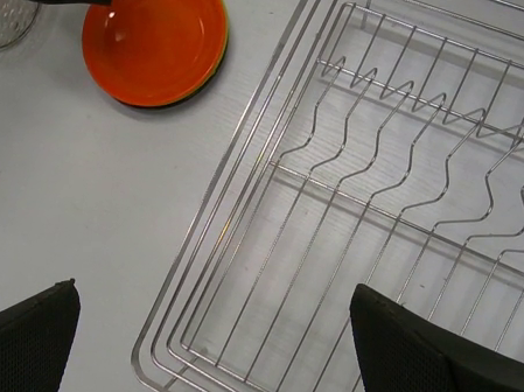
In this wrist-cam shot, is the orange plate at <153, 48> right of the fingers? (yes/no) No
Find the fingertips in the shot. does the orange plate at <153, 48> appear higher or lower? Higher
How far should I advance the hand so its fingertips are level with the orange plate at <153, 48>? 380 millimeters
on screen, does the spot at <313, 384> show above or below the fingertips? Below
